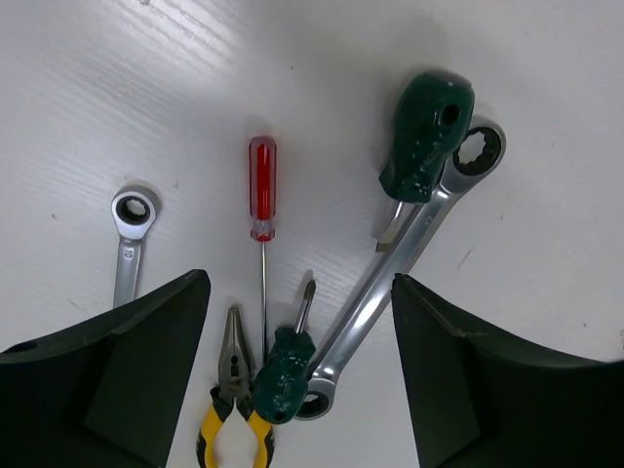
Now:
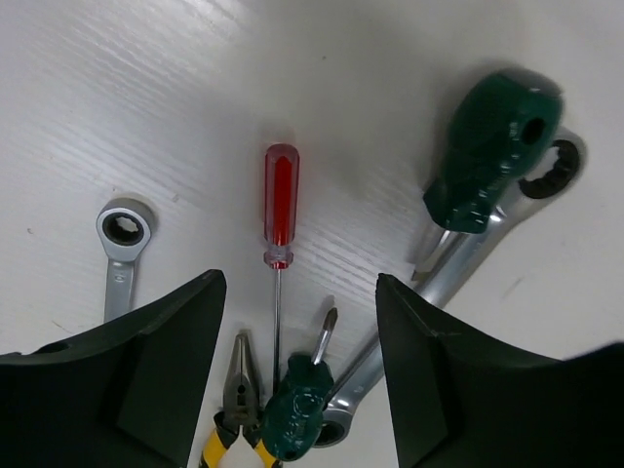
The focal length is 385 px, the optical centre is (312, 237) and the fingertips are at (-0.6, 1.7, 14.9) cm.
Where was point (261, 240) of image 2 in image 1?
[248, 218]
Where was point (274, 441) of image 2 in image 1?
[265, 408]
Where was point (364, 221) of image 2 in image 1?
[332, 200]
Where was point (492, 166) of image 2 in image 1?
[426, 145]
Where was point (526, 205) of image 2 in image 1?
[464, 182]
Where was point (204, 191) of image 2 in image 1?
[199, 178]
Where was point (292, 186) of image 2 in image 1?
[272, 170]
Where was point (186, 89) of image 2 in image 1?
[185, 94]
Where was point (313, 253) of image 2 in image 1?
[292, 229]
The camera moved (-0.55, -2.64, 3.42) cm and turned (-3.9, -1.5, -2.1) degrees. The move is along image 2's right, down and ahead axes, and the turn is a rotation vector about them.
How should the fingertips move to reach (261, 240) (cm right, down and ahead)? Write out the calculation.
Same point in image 1: (248, 218)
Lens distortion: small
With the camera's turn undone = (248, 218) rotated by (3.9, 1.5, 2.1) degrees = (259, 190)
Shift in y = 190 - 240 = -50 px
Pixels from centre = 190 - 237 = -47 px
Depth = (focal length * move down - pixels from centre * move ahead) / shift = (385 * (-2.64) - (-47) * 3.42) / (-50) = (-1016.4 - (-160.74)) / (-50) = -855.66 / (-50) = 17.1 cm
Right of the camera = (x - centre x) * depth / focal length = (261 - 312) * 17.1 / 385 = -2.3 cm
Down from the camera = (y - centre y) * depth / focal length = (240 - 237) * 17.1 / 385 = 0.1 cm
From the fingertips = (right, down, depth) - fingertips = (-2.3, 0.1, 17.1) - (-0.6, 1.7, 14.9) = (-1.7, -1.6, 2.2) cm
Would closing now pinch that exact spot? no
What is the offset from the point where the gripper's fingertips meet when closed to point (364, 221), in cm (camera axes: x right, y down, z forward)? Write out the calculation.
Same point in image 1: (332, 200)
Lens distortion: small
With the camera's turn undone = (332, 200) rotated by (3.9, 1.5, 2.1) degrees = (344, 174)
Shift in y = 174 - 221 = -47 px
Pixels from centre = 174 - 237 = -63 px
Depth = (focal length * move down - pixels from centre * move ahead) / shift = (385 * (-2.64) - (-63) * 3.42) / (-47) = (-1016.4 - (-215.46)) / (-47) = -800.94 / (-47) = 17.0 cm
Right of the camera = (x - centre x) * depth / focal length = (364 - 312) * 17.0 / 385 = 2.3 cm
Down from the camera = (y - centre y) * depth / focal length = (221 - 237) * 17.0 / 385 = -0.7 cm
From the fingertips = (right, down, depth) - fingertips = (2.3, -0.7, 17.0) - (-0.6, 1.7, 14.9) = (2.9, -2.4, 2.1) cm
Would closing now pinch that exact spot? no
